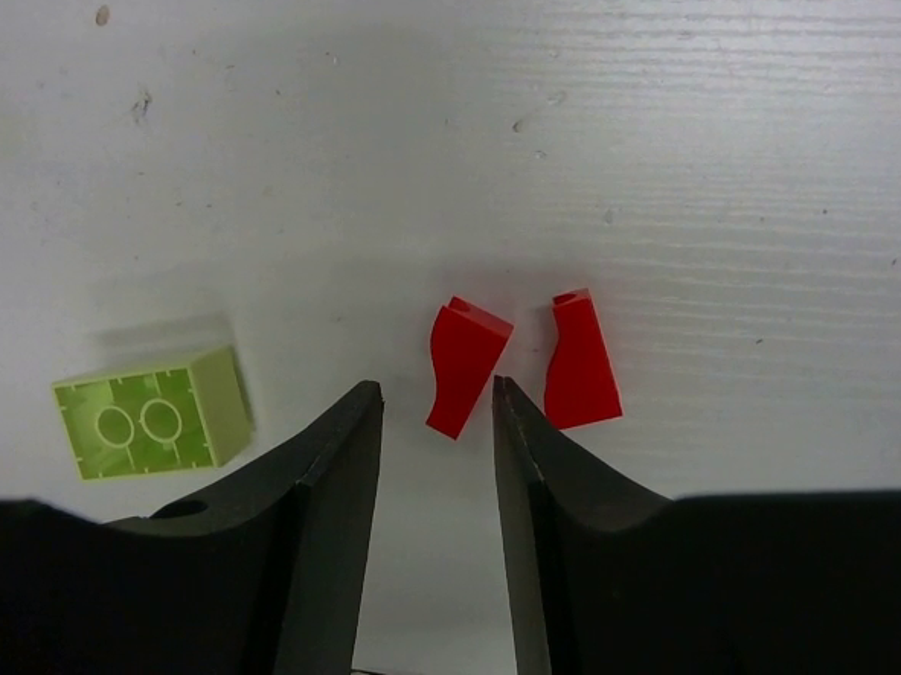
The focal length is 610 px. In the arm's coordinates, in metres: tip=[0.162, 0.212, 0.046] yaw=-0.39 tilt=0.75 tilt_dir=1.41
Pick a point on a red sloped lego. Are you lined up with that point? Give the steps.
Red sloped lego: at (470, 339)
Where the gripper would land if lowered vertically: (445, 381)
Gap right in the image ≈ 0.007 m
Gap up in the image ≈ 0.012 m
Image right, in the arm's axes = (cos(yaw), sin(yaw)) = (cos(-0.39), sin(-0.39)) = (0.925, -0.380)
Image up, in the arm's axes = (-sin(yaw), cos(yaw)) = (0.380, 0.925)
Move = gap right · image right + gap up · image up = 0.007 · (0.925, -0.380) + 0.012 · (0.380, 0.925) = (0.011, 0.008) m
New position = tip + move = (0.162, 0.212) + (0.011, 0.008) = (0.173, 0.220) m
Length of the move = √(0.011² + 0.008²) = 0.014 m
Lined up (within 0.02 m)? 0.014 < 0.02, so yes
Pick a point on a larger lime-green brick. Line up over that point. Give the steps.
Larger lime-green brick: at (171, 415)
Where the gripper would land if lowered vertically: (445, 381)
Gap right in the image ≈ -0.078 m
Gap up in the image ≈ -0.011 m
Image right, in the arm's axes = (cos(yaw), sin(yaw)) = (cos(-0.39), sin(-0.39)) = (0.925, -0.380)
Image up, in the arm's axes = (-sin(yaw), cos(yaw)) = (0.380, 0.925)
Move = gap right · image right + gap up · image up = -0.078 · (0.925, -0.380) + (-0.011) · (0.380, 0.925) = (-0.076, 0.019) m
New position = tip + move = (0.162, 0.212) + (-0.076, 0.019) = (0.086, 0.231) m
Length of the move = √((-0.076)² + 0.019²) = 0.078 m
Lined up to begin with (within 0.02 m)? 0.078 ≥ 0.02, so no
